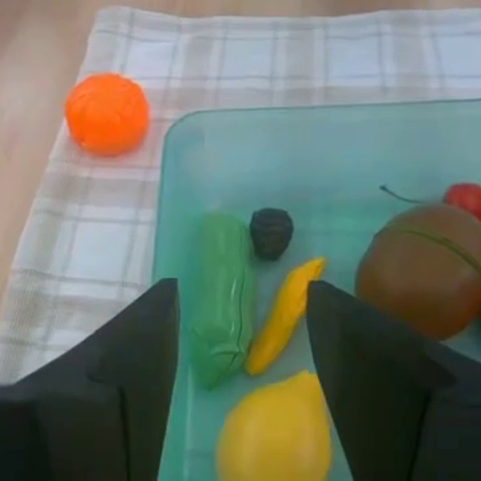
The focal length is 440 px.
Should the green vegetable go down or up in the frame in order to reach the small dark berry?
Answer: up
Based on the image, is the small dark berry more than 4.9 cm across?
Answer: no
Does the green vegetable measure less than 6 cm in width?
Answer: yes
